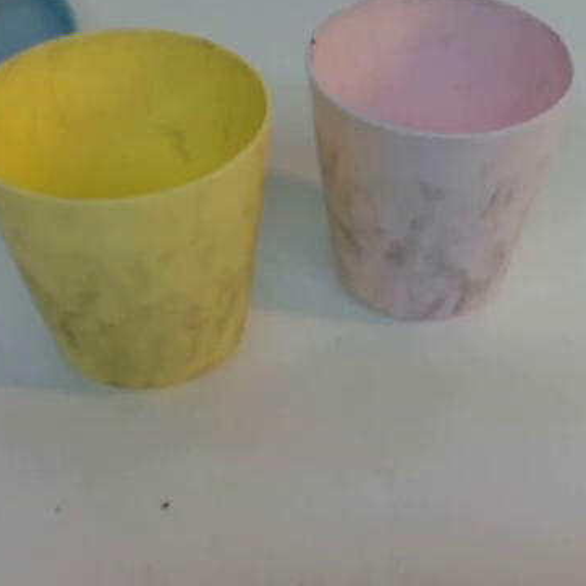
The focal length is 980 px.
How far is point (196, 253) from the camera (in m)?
0.247
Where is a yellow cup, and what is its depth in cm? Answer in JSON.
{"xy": [120, 208], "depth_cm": 22.5}
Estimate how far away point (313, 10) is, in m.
0.459
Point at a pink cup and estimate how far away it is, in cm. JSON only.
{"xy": [437, 149], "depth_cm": 25.2}
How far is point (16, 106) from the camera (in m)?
0.264
